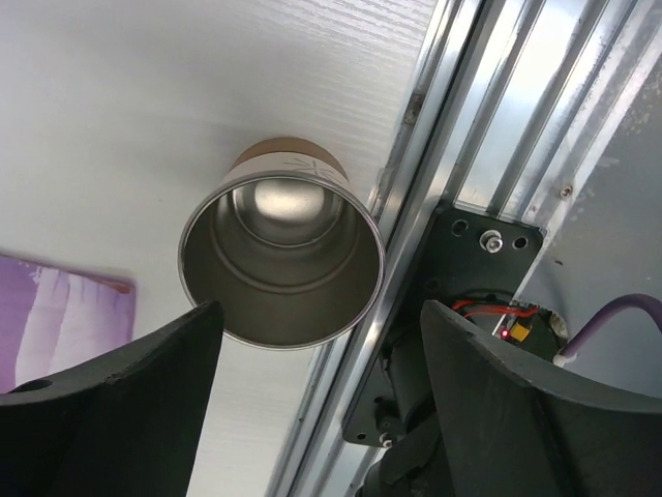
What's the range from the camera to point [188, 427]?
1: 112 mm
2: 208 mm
1
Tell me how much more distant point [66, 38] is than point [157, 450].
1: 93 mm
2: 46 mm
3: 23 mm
1
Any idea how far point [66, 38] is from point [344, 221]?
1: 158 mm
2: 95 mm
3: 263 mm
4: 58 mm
1
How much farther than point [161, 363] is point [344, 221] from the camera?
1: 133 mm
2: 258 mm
1
